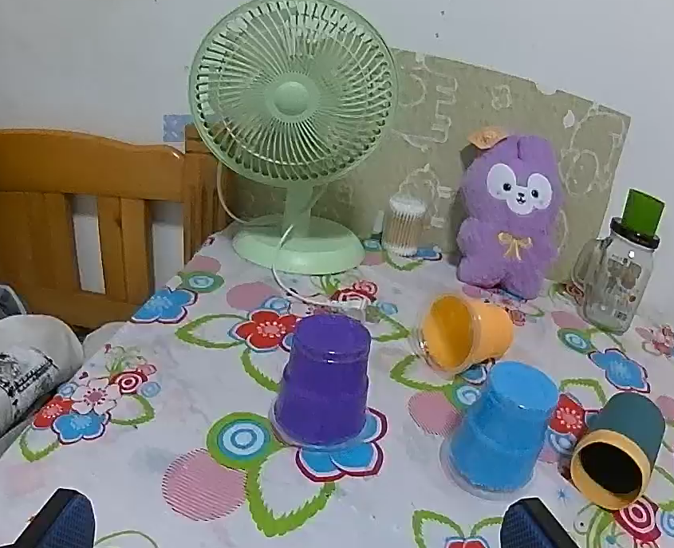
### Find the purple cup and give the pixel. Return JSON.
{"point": [324, 380]}

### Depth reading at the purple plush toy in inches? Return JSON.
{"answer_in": 24}

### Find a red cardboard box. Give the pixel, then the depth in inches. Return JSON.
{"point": null, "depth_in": null}

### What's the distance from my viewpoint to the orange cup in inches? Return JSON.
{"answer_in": 18}

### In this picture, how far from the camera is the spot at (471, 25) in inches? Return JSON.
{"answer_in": 24}

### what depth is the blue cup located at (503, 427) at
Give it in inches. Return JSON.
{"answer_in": 12}

